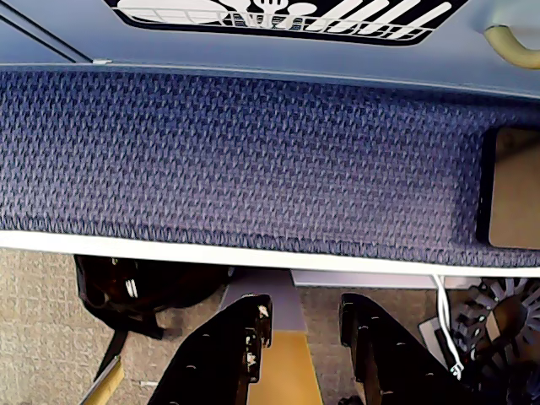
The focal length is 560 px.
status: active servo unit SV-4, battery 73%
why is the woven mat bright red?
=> it isn't red, the woven mat is blue.
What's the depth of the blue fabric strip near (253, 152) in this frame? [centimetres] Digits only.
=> 26.3
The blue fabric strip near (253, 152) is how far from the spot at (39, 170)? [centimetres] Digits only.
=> 10.6
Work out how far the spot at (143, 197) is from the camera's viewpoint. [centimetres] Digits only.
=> 26.5
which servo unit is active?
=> SV-4
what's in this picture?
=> a black gripper reaches toward a white-edged surface covered with a woven blue mat, with a dark phone-like object on the right and a black bag and other things on the tan carpet below.
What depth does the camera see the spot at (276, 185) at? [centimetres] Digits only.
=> 26.5
